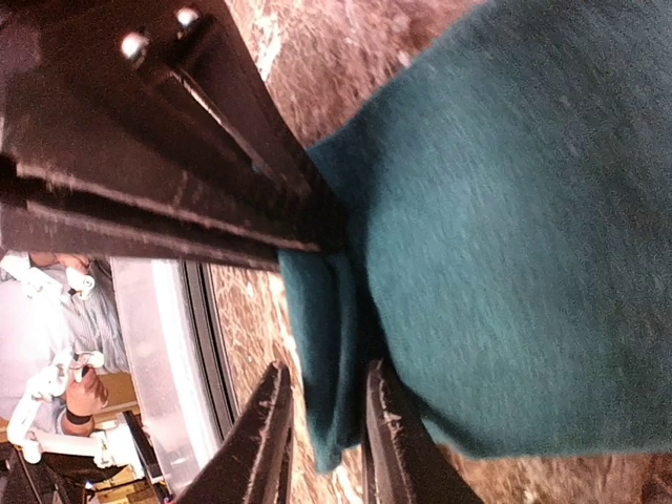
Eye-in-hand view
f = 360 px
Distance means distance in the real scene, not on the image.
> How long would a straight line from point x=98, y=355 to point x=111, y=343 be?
I'd say 2.2 inches.
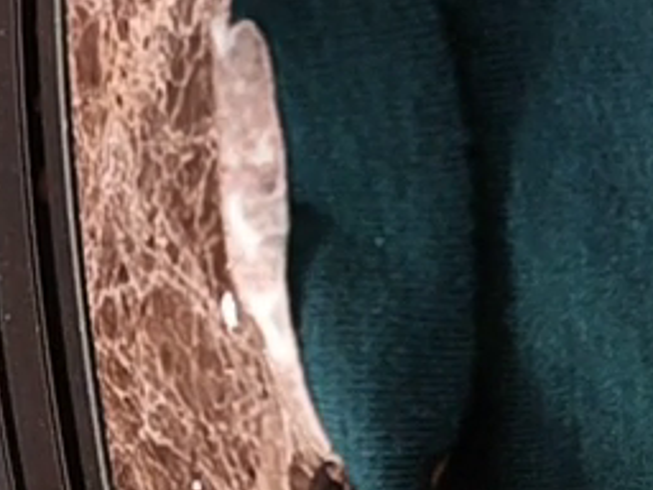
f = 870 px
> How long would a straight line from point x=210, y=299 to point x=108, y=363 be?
I'd say 1.4 inches.
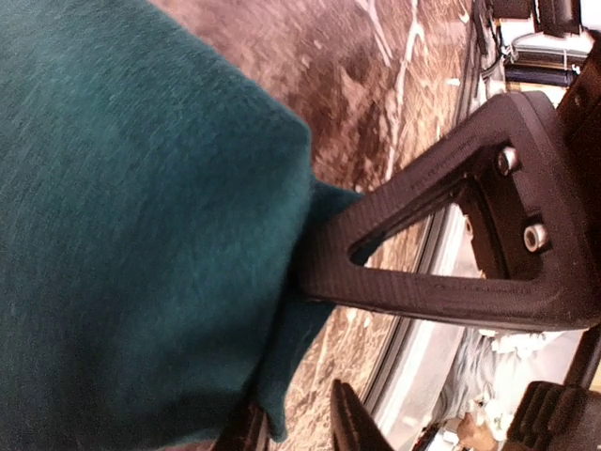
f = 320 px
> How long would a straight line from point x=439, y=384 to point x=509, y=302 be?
I'd say 22.9 inches.
